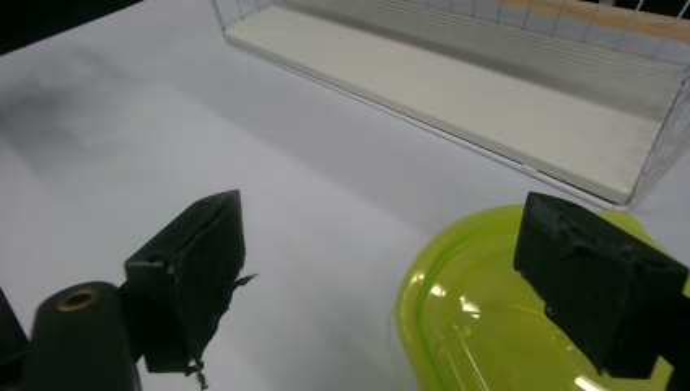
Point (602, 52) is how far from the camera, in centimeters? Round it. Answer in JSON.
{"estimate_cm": 29}
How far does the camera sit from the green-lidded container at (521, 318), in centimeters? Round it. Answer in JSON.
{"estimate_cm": 18}
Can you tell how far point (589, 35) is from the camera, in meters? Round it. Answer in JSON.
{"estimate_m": 0.33}
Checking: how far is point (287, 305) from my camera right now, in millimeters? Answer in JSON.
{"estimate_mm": 196}
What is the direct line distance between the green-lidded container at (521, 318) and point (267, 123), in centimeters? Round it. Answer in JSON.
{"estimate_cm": 23}
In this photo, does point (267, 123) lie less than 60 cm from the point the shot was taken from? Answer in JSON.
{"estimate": true}
